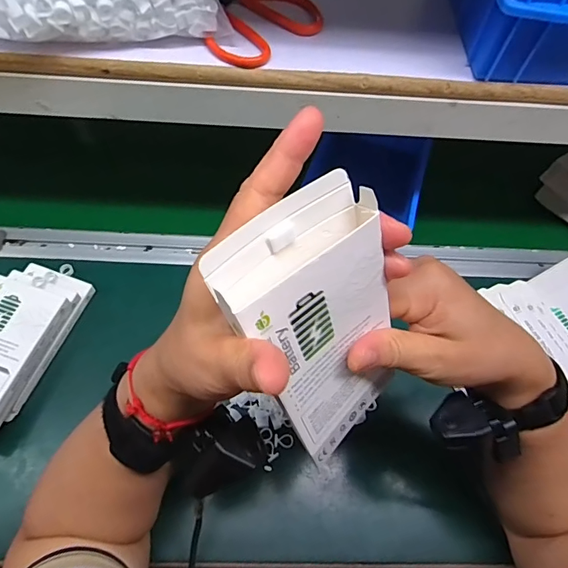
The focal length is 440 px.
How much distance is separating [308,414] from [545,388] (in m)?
0.155

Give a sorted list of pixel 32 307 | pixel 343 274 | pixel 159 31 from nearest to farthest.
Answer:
pixel 343 274
pixel 159 31
pixel 32 307

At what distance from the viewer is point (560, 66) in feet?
1.110

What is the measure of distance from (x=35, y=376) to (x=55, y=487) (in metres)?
0.174

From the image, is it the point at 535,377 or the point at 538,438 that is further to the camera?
the point at 538,438

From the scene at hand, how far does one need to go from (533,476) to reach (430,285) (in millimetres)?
184

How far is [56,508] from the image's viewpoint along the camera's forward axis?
0.296 metres

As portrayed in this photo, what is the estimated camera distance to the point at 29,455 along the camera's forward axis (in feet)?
1.360

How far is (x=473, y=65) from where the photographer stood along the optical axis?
0.351m

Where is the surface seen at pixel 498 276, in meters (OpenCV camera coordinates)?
(0.260, -0.009, 0.535)

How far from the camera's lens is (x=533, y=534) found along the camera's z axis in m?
0.347

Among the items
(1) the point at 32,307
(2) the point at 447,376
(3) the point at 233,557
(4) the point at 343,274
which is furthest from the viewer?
(1) the point at 32,307

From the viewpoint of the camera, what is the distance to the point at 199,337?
0.197 m

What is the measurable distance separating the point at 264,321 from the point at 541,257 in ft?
1.622

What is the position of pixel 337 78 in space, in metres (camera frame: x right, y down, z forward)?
(0.042, -0.161, 0.347)

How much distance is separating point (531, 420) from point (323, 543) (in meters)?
0.221

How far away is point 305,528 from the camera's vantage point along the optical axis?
15.75 inches

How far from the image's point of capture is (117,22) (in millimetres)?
320

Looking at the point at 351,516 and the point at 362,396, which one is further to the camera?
the point at 351,516

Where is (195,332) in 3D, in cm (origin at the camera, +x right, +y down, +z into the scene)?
(-4.0, 2.2, 20.1)

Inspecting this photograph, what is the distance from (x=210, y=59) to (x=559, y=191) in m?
0.463

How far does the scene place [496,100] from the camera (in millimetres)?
359

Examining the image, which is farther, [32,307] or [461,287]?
[32,307]
